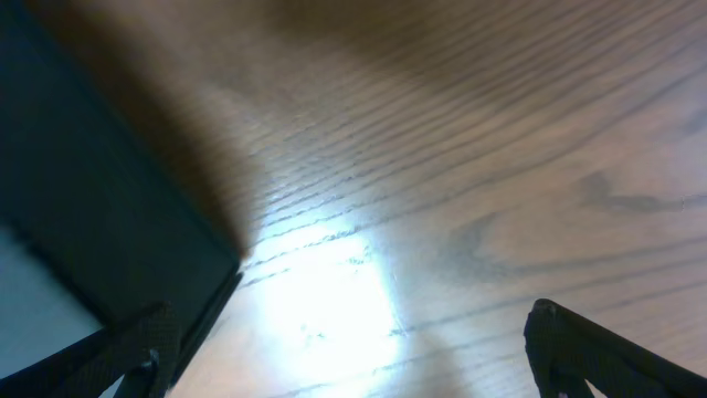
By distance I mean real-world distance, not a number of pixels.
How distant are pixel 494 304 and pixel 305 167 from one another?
129 mm

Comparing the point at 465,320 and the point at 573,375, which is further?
the point at 465,320

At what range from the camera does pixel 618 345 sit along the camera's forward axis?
0.07 meters

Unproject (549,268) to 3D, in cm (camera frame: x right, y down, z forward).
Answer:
(10.8, 3.8, 19.4)

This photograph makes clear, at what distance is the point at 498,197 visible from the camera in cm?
18.2

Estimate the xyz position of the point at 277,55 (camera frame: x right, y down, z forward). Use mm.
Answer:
(-33, -65, 163)

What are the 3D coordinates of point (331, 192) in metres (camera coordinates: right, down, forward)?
(-0.009, -0.002, 0.182)

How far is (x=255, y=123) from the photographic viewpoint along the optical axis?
17.2 cm

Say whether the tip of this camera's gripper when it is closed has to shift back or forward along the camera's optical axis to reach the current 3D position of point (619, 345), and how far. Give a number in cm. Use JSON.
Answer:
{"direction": "back", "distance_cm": 2.7}

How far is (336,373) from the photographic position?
8.46 inches

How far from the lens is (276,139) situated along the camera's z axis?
0.17 metres

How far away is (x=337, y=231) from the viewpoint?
0.618ft

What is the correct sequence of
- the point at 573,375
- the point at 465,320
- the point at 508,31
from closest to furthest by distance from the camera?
the point at 573,375, the point at 508,31, the point at 465,320

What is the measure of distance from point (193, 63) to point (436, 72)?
112 mm

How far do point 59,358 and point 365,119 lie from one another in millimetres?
140

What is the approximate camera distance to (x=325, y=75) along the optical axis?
16.6 cm

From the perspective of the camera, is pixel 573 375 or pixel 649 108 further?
pixel 649 108

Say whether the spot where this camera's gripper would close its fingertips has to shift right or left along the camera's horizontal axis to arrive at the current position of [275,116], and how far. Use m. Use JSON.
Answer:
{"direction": "left", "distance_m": 0.035}

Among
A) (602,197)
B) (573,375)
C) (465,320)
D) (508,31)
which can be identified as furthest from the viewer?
(465,320)

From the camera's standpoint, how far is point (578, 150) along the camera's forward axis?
17.5 centimetres

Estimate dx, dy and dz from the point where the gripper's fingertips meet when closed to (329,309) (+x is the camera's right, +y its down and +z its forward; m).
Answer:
(-0.011, 0.028, 0.107)

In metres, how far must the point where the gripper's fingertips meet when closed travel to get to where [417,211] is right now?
0.10

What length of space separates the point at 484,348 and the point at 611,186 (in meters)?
0.11

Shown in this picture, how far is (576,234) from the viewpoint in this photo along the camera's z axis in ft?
0.62

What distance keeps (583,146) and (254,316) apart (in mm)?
195

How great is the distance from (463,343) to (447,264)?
53mm

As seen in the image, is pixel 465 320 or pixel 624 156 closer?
pixel 624 156
